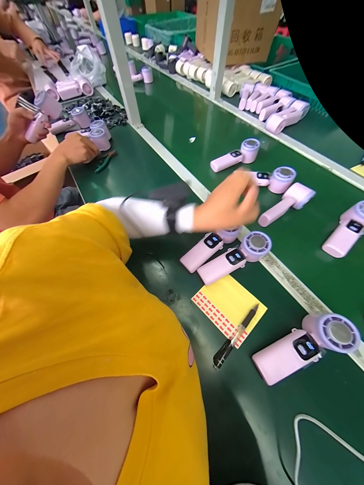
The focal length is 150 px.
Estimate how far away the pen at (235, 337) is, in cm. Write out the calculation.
Edges: (257, 304), (214, 368)
Actual size across the view ≈ 14.5 cm
Size in the image = √((257 - 214)² + (368 - 304)²) = 77 px
Distance = focal length · actual size / size in the image = 150 · 14.5 / 77 = 28.2 cm
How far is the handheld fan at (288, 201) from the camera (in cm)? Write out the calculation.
Edges: (263, 227), (305, 186)
Actual size across the view ≈ 15.5 cm
Size in the image = √((305 - 263)² + (227 - 186)²) = 59 px
Distance = focal length · actual size / size in the image = 150 · 15.5 / 59 = 39.4 cm
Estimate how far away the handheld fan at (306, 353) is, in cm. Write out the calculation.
Edges: (254, 364), (353, 323)
Actual size across the view ≈ 18.5 cm
Size in the image = √((353 - 254)² + (364 - 323)²) = 107 px
Distance = focal length · actual size / size in the image = 150 · 18.5 / 107 = 25.9 cm
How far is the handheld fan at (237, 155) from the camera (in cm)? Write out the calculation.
Edges: (212, 171), (259, 141)
Actual size across the view ≈ 19.2 cm
Size in the image = √((259 - 212)² + (171 - 141)²) = 56 px
Distance = focal length · actual size / size in the image = 150 · 19.2 / 56 = 51.4 cm
